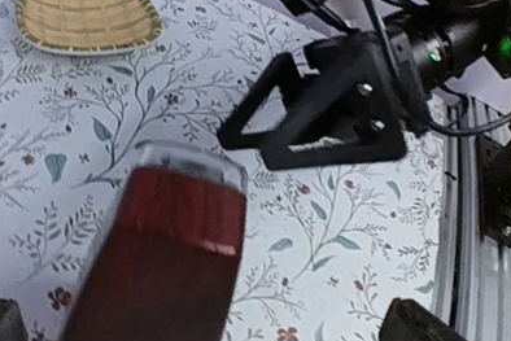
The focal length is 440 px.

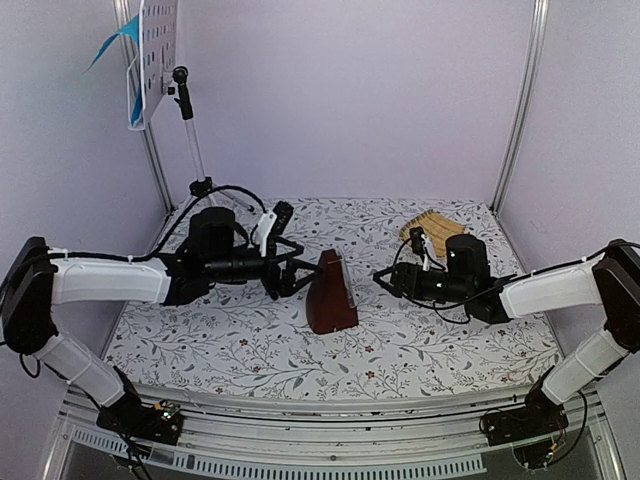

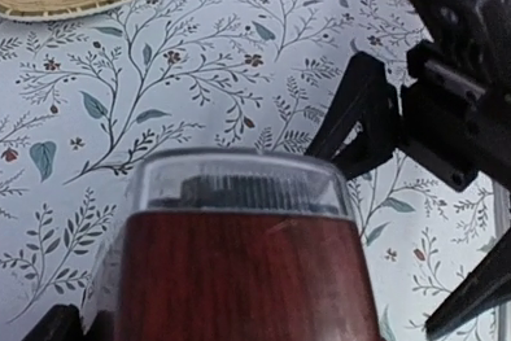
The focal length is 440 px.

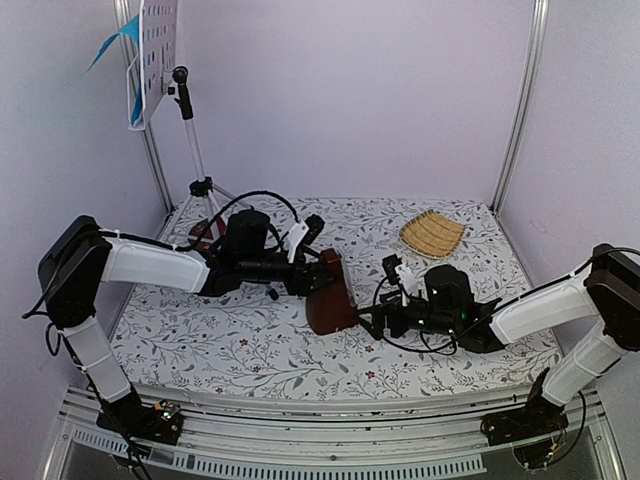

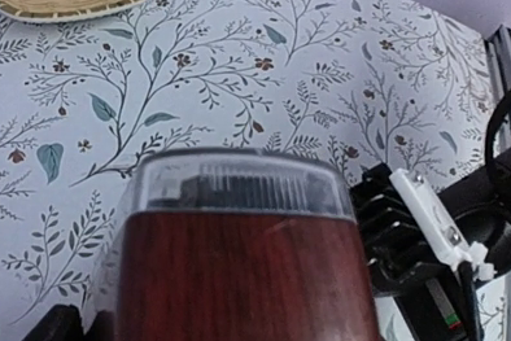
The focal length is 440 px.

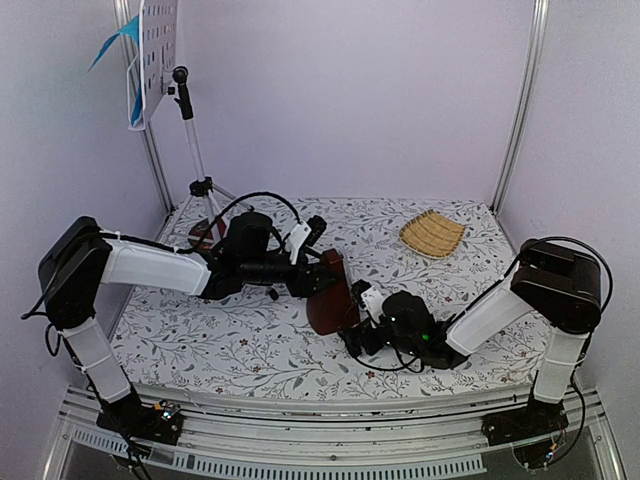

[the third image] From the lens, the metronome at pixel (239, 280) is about 60 mm away.
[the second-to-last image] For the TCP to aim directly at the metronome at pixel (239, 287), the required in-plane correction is 5 mm to the right and 41 mm up.
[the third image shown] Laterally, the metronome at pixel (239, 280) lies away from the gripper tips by 5 mm to the right.
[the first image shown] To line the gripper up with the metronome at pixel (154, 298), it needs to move 15 mm to the left.
